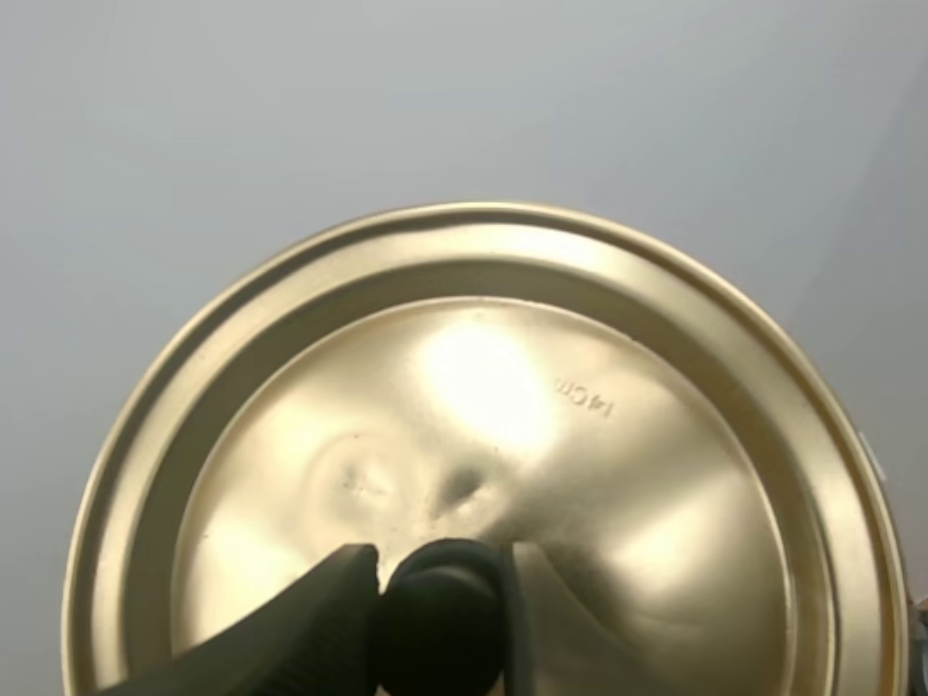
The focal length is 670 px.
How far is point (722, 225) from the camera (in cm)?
49.0
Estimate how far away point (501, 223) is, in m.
0.139
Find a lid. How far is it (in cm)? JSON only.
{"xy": [489, 373], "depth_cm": 14.5}
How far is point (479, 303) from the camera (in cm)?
14.7
